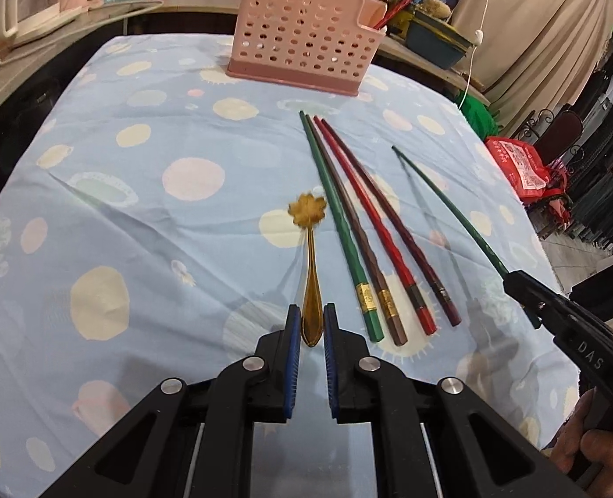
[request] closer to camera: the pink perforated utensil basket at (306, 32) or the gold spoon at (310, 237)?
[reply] the gold spoon
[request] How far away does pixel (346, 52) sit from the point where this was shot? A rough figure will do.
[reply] 0.27 m
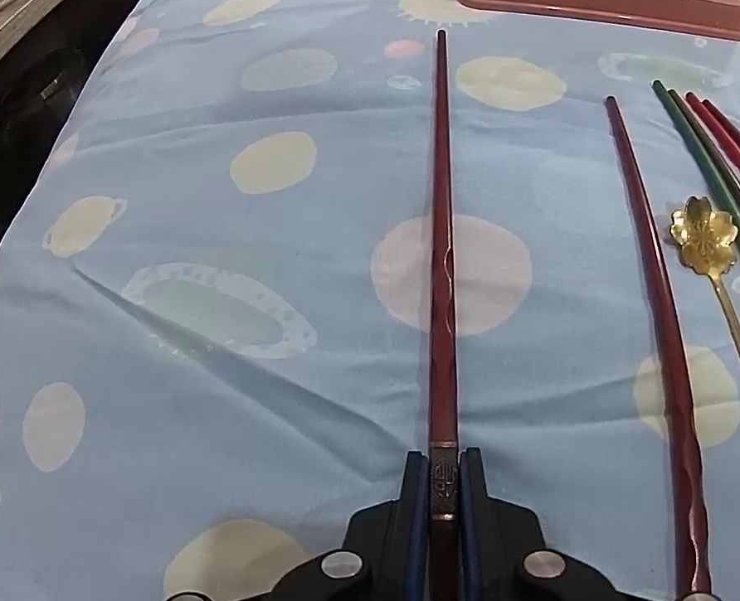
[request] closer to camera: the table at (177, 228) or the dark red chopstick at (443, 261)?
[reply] the dark red chopstick
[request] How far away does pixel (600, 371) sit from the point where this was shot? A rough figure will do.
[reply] 0.13 m
